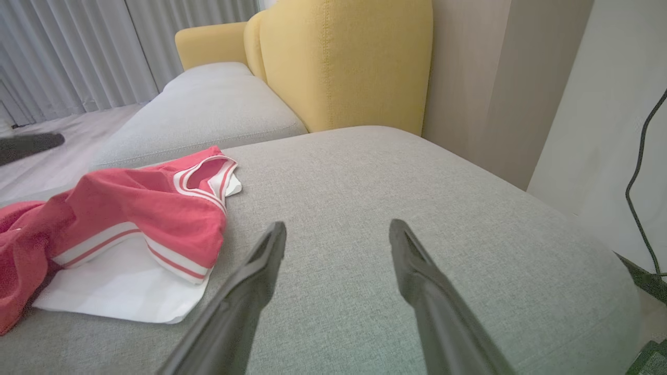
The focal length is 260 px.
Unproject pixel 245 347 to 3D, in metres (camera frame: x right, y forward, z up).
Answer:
(-0.025, 0.071, -0.039)

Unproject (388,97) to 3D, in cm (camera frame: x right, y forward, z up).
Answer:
(14.3, 66.2, 28.8)

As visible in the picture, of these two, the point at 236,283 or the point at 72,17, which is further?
the point at 72,17

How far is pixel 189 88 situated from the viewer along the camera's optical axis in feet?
3.96

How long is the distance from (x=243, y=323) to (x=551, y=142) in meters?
0.92

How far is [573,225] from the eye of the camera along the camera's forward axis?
266 millimetres

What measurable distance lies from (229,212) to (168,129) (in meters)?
0.55

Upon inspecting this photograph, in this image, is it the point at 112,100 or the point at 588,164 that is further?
the point at 112,100

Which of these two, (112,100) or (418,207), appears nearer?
(418,207)

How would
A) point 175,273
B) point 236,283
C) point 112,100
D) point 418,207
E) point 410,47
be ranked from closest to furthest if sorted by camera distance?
point 236,283, point 175,273, point 418,207, point 410,47, point 112,100

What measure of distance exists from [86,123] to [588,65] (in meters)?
3.71

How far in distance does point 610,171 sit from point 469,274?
0.68 meters

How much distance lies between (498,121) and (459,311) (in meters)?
0.69

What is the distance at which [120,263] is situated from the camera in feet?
0.74

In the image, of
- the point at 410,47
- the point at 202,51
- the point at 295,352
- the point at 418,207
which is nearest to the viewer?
the point at 295,352

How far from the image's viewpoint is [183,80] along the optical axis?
153.5 cm

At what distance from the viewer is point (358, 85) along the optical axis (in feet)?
2.04

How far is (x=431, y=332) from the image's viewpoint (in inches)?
2.73

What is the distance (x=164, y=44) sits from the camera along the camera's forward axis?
116.56 inches

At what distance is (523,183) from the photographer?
0.79 meters

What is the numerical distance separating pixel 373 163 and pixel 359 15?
1.278 ft

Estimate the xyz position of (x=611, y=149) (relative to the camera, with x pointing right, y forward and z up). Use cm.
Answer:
(65.5, 57.4, 13.8)

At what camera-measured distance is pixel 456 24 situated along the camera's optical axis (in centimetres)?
57.1
